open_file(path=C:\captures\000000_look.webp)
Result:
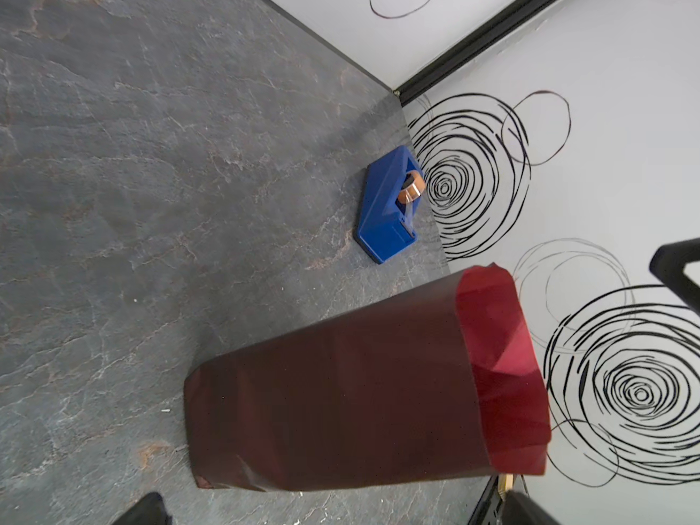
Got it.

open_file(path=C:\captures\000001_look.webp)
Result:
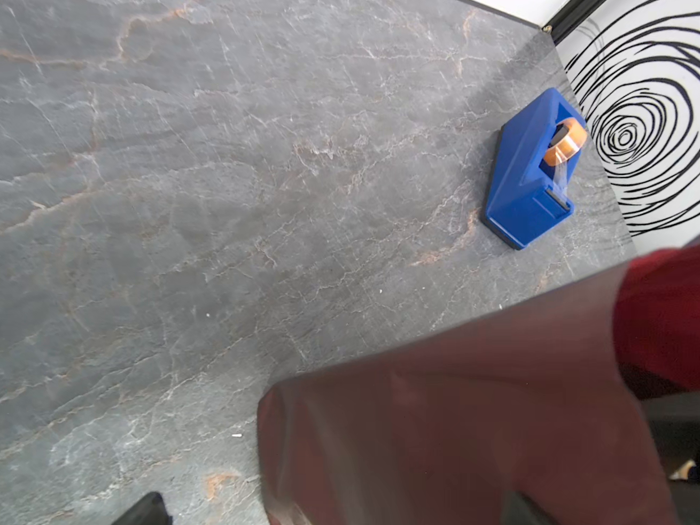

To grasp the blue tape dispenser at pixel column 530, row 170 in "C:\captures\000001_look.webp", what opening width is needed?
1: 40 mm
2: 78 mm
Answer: 2
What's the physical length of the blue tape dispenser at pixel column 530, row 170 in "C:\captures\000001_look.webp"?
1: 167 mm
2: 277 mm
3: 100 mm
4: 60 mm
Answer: 1
